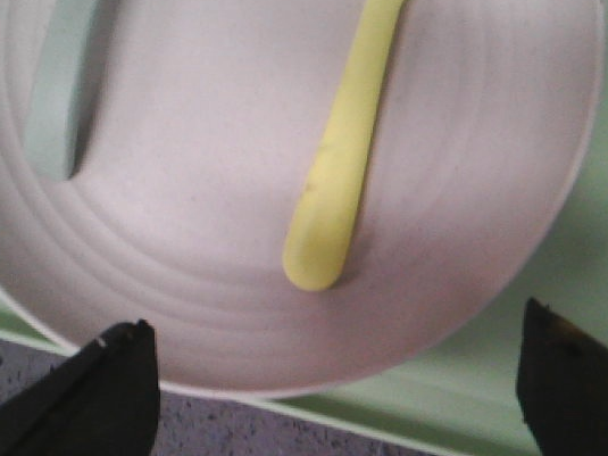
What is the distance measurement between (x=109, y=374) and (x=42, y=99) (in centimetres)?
13.3

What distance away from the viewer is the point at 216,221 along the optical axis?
0.211 m

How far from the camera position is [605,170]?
204 millimetres

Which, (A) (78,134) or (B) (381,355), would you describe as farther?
(A) (78,134)

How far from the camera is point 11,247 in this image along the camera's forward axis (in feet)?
0.637

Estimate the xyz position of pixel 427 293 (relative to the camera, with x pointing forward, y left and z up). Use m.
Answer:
(0.189, -0.042, -0.022)

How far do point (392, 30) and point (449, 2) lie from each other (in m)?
0.026

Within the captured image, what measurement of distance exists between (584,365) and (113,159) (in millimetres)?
174

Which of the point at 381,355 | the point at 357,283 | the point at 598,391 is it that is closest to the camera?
the point at 598,391

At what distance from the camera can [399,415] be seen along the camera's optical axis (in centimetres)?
20.8

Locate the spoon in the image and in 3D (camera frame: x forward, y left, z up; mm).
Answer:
[66,72], at (196, 82, 54)

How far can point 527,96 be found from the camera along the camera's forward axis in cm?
19.6

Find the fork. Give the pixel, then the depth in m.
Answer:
[350, 140], 0.199 m

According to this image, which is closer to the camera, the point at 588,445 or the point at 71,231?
the point at 588,445

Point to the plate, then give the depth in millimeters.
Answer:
[191, 174], 210 millimeters

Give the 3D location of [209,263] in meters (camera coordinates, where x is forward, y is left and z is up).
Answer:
(0.212, 0.035, -0.013)

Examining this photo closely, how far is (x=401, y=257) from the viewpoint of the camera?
0.664 feet

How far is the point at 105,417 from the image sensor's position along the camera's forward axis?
96 mm

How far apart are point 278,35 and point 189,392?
129 mm

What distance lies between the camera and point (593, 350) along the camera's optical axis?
0.306ft
